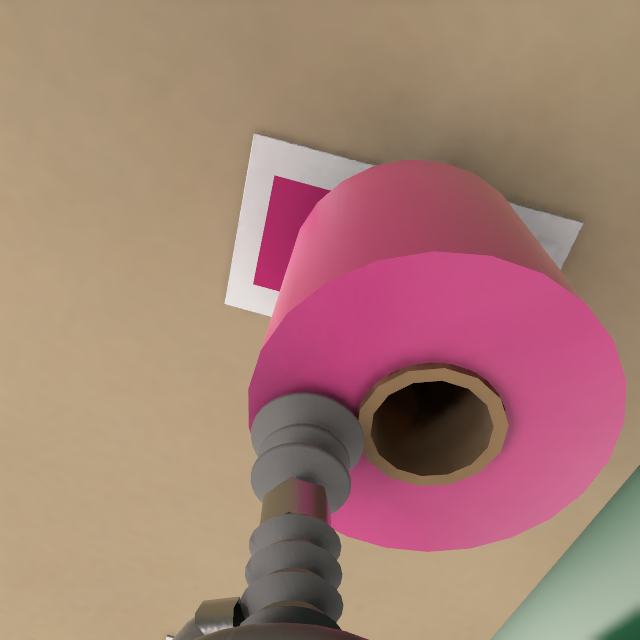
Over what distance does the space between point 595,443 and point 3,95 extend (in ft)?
0.72

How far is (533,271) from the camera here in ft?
0.34

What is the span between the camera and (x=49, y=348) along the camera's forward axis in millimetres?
253

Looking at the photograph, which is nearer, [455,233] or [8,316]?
[455,233]

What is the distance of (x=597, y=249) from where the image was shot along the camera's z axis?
201 mm

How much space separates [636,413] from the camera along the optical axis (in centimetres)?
23.2

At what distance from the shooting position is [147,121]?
20.0cm

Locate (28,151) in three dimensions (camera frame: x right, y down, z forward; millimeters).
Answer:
(-110, -63, 210)

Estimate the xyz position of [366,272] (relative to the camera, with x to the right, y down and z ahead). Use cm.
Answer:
(0.9, -0.9, 10.5)

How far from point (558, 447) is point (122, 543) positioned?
0.880ft

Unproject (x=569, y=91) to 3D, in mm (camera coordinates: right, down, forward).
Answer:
(80, -73, 179)

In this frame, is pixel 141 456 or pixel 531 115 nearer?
pixel 531 115

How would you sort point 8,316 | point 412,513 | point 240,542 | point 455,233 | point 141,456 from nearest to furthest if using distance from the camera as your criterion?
point 455,233 → point 412,513 → point 8,316 → point 141,456 → point 240,542

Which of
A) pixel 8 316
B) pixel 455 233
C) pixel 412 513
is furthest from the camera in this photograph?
pixel 8 316

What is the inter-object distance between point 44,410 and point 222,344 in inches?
4.04

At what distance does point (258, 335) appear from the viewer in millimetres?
236

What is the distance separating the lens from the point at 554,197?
0.20 metres

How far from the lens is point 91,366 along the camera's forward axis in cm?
25.5

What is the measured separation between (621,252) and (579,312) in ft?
0.38

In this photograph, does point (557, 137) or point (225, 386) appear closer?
point (557, 137)

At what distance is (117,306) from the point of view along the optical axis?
0.781ft

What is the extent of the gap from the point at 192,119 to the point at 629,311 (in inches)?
6.93
